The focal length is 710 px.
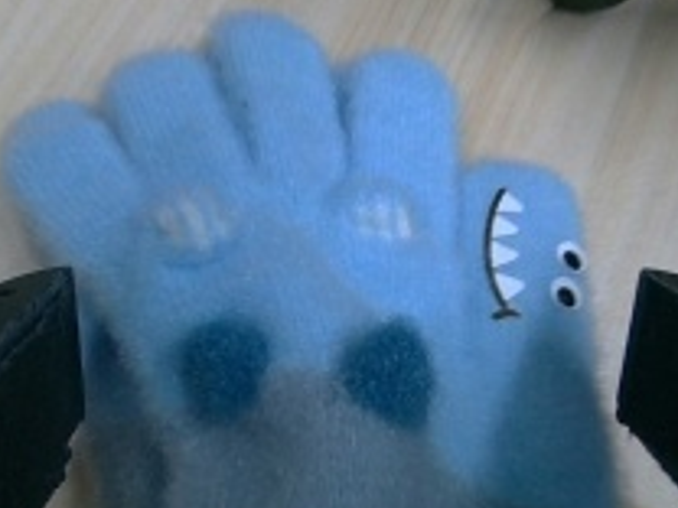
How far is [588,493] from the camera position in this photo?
0.094m

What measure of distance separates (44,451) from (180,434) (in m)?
0.016

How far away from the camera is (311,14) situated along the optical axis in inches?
5.75

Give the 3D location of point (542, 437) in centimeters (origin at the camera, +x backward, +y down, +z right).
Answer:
(-9.4, 2.4, 2.6)

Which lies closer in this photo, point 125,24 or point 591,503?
point 591,503

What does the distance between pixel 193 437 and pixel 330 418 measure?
0.055 ft

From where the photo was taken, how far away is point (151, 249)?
96mm

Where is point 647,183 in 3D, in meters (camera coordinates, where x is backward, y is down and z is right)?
(-0.143, -0.014, 0.060)

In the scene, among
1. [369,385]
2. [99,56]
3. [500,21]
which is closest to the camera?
[369,385]

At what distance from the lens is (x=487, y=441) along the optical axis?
0.298 ft

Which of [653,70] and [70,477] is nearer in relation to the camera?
[70,477]

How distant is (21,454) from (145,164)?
0.059 meters

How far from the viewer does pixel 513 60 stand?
15.0cm

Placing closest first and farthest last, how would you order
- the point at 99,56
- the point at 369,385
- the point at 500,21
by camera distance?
the point at 369,385 → the point at 99,56 → the point at 500,21

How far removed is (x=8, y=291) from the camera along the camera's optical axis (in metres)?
0.081

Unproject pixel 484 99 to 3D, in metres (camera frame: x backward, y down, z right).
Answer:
(-0.145, -0.031, 0.029)

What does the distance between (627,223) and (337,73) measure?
0.206 ft

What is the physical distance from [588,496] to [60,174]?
0.095m

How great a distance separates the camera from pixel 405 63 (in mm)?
135

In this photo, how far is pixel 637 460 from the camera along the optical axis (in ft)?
0.355

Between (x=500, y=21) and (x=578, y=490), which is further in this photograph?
(x=500, y=21)

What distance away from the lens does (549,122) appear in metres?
0.145

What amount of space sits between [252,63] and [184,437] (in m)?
0.073
